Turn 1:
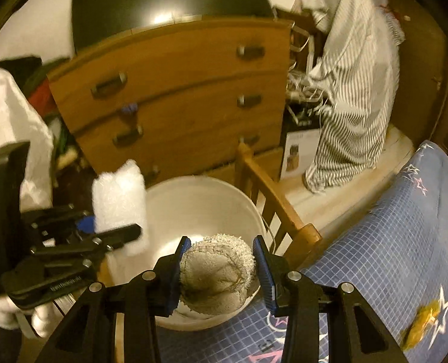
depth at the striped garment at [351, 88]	72.0 cm
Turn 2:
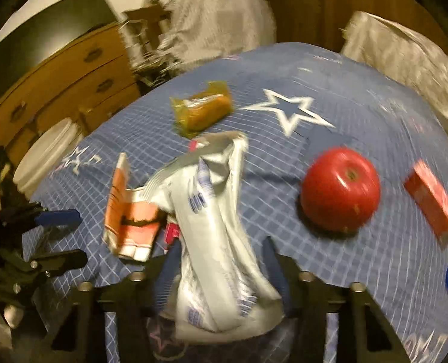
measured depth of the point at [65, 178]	22.6 cm
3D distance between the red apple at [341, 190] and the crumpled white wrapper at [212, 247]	10.7 cm
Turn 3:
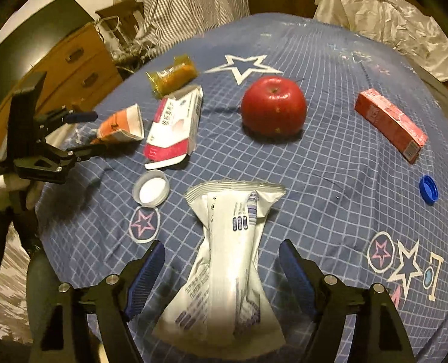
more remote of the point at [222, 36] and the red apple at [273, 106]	The point at [222, 36]
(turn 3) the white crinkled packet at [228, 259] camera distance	11.8 cm
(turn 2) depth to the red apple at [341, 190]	12.5 cm
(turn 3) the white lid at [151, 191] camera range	19.7 cm
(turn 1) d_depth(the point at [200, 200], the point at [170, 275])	24.0 cm
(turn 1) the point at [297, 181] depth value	96.8 cm
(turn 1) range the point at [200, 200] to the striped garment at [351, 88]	98.6 cm
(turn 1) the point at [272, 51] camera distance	46.5 cm
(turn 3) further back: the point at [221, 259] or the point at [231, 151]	The point at [231, 151]
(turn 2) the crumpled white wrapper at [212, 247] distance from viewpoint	9.8 cm
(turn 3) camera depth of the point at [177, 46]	49.6 cm
